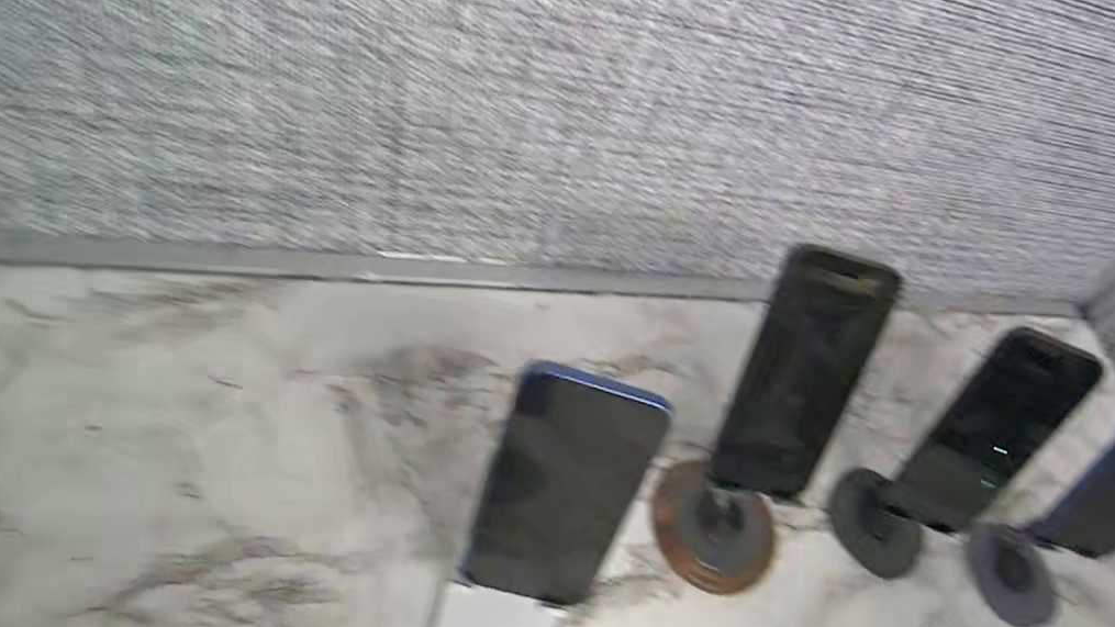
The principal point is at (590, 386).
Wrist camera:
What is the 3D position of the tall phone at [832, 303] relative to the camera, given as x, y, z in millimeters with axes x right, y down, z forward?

113, -55, 404

